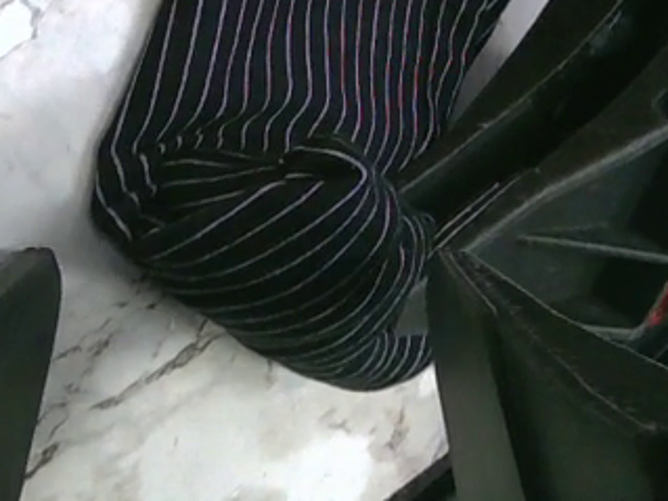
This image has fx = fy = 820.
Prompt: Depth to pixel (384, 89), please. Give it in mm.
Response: The estimated depth of pixel (384, 89) from the camera is 207 millimetres.

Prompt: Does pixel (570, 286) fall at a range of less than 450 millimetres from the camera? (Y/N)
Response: Y

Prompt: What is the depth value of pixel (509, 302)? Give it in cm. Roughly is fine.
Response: From the lens, pixel (509, 302) is about 12 centimetres away.

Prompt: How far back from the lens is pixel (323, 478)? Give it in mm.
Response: The distance between the lens and pixel (323, 478) is 239 millimetres.

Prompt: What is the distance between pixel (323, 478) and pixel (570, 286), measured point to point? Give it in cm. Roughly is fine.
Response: In the real scene, pixel (323, 478) and pixel (570, 286) are separated by 9 centimetres, point to point.

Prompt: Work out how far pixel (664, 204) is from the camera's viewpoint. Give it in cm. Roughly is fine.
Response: The estimated depth of pixel (664, 204) from the camera is 21 centimetres.

